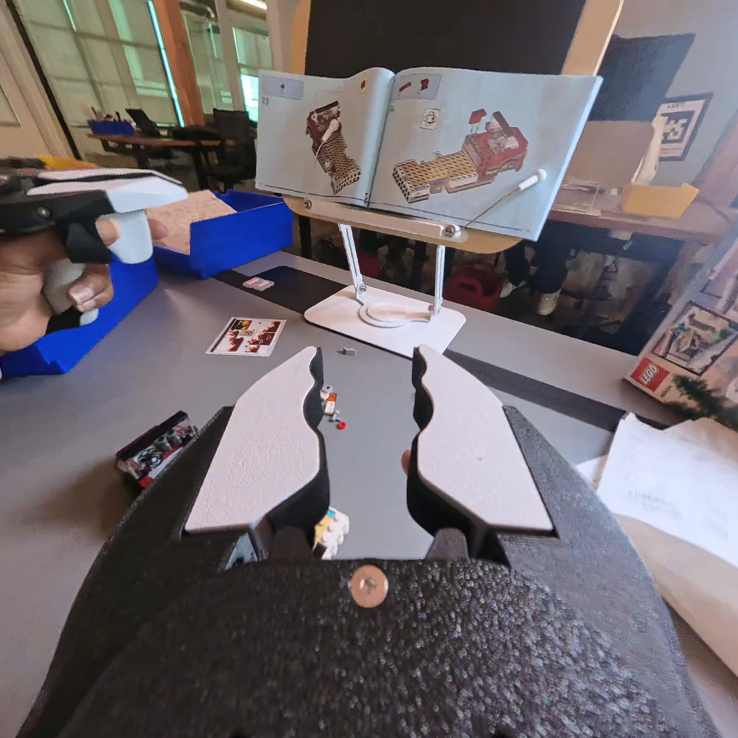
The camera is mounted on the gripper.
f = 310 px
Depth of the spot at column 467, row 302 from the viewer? 179.8 cm
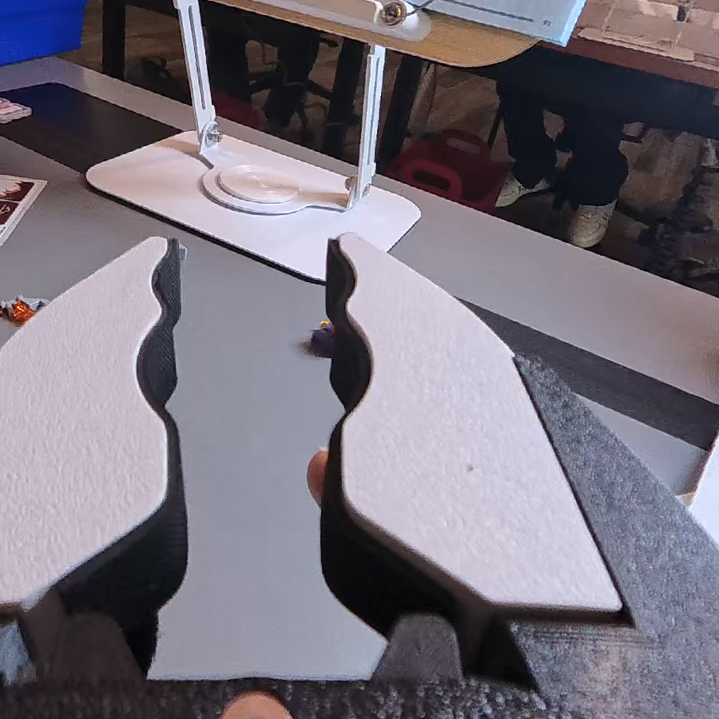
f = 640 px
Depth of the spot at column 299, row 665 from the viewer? 21.9 cm
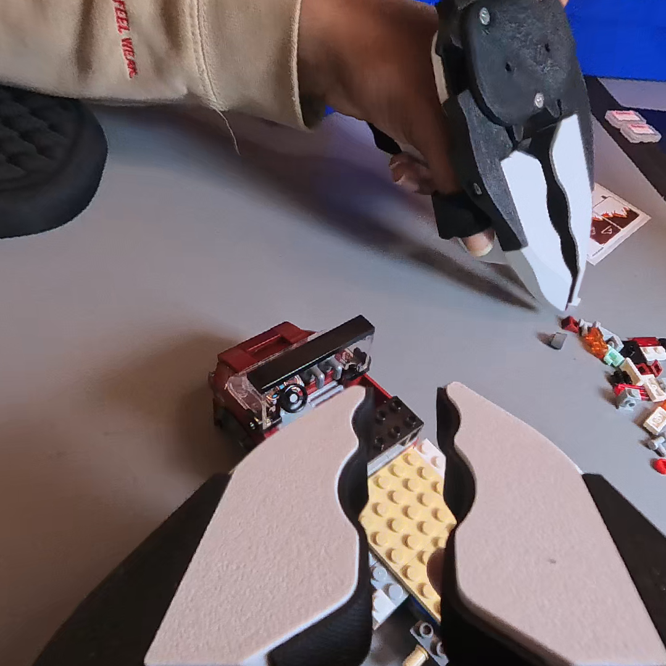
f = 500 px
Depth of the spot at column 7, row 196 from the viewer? 27.7 cm
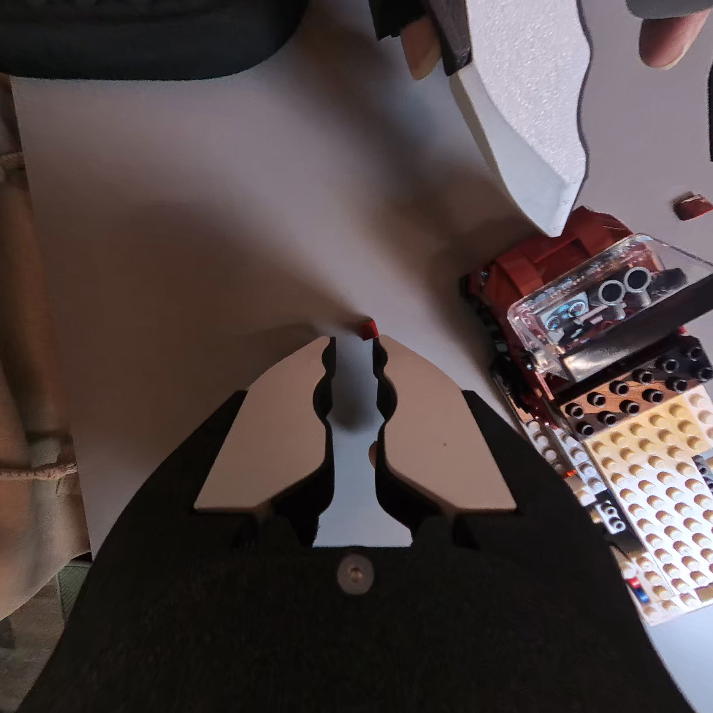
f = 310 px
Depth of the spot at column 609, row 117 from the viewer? 12.8 cm
